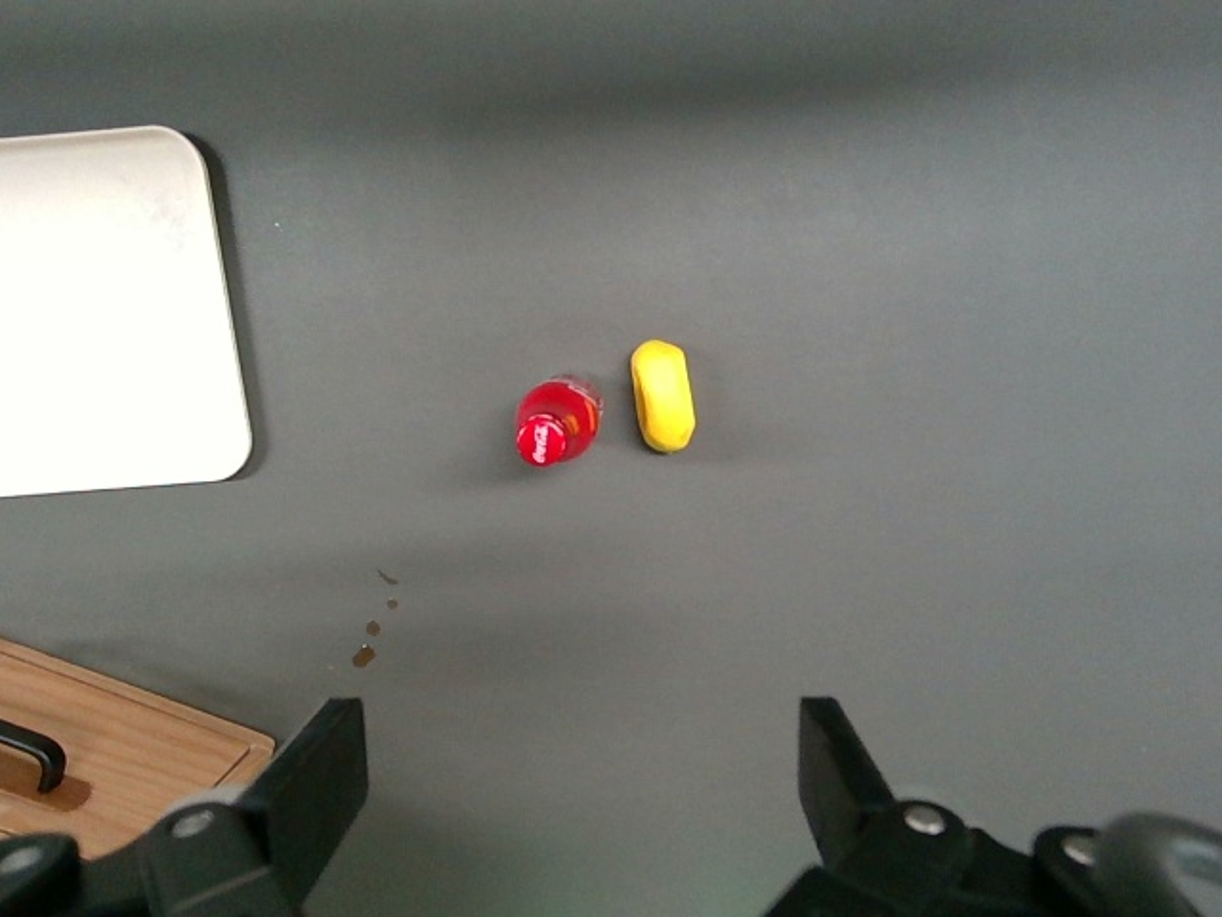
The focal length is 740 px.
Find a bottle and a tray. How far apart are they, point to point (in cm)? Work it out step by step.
Bottle: pixel (558, 423), depth ≈ 40.4 cm
Tray: pixel (115, 306), depth ≈ 56.7 cm
Offset in the image plane ≈ 37.2 cm
Depth offset = 56.7 − 40.4 = 16.3 cm
Distance = √(offset in the image plane² + depth offset²) = √(37.2² + 16.3²) = 40.6 cm
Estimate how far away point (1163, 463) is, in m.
0.576
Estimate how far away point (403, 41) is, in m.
0.531
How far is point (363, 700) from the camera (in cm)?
62.3
